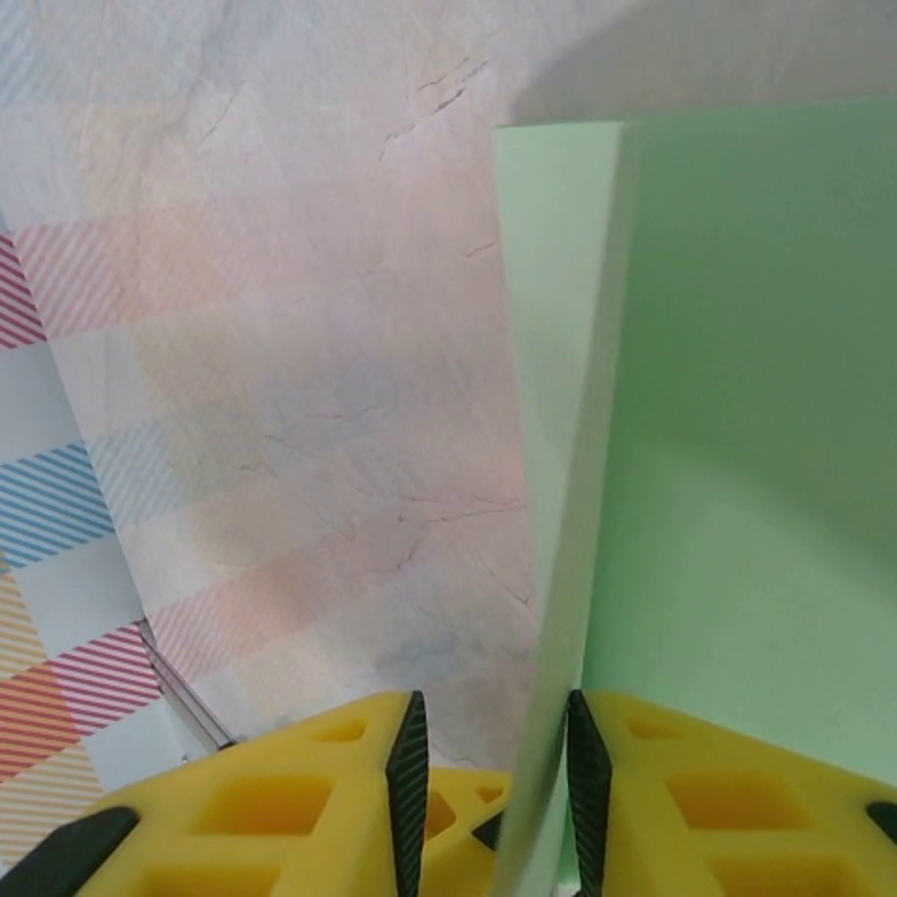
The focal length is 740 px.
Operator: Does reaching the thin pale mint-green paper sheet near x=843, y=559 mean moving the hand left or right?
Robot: Right.
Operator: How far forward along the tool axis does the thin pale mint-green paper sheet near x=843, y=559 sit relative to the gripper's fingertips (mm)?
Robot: About 18 mm.
